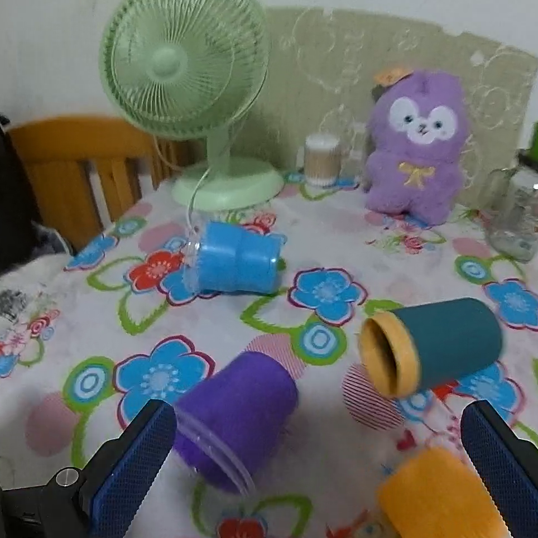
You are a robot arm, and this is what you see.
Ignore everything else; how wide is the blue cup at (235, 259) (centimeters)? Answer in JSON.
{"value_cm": 7.3}
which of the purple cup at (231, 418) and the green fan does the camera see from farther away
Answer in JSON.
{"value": "green fan"}
